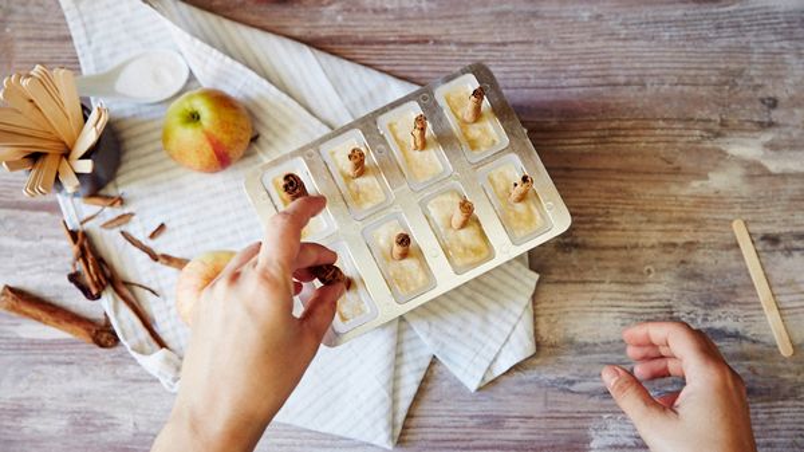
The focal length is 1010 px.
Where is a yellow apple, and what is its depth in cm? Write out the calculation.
Location: (207, 130)
Edge pixels: (162, 133), (251, 126)
Apparent size = sqrt((251 - 162)^2 + (133 - 126)^2) = 89 px
Real size ≈ 6.6 cm
Distance = focal length * real size / apparent size = 1010 * 6.6 / 89 = 74.9 cm
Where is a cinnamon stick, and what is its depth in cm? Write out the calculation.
Location: (131, 302)
Edge pixels: (101, 259), (164, 348)
Apparent size = sqrt((164 - 101)^2 + (348 - 259)^2) = 109 px
Real size ≈ 8.3 cm
Distance = focal length * real size / apparent size = 1010 * 8.3 / 109 = 76.9 cm
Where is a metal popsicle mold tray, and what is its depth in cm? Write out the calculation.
Location: (417, 197)
Edge pixels: (307, 240), (535, 152)
Apparent size = sqrt((535 - 307)^2 + (240 - 152)^2) = 244 px
Real size ≈ 17.9 cm
Distance = focal length * real size / apparent size = 1010 * 17.9 / 244 = 74.1 cm
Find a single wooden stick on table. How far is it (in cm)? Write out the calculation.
Location: (763, 289)
Edge pixels: (736, 220), (788, 356)
Apparent size = sqrt((788 - 736)^2 + (356 - 220)^2) = 146 px
Real size ≈ 11.3 cm
Distance = focal length * real size / apparent size = 1010 * 11.3 / 146 = 78.2 cm
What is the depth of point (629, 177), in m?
0.802
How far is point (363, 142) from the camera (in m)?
0.745
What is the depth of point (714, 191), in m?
0.802
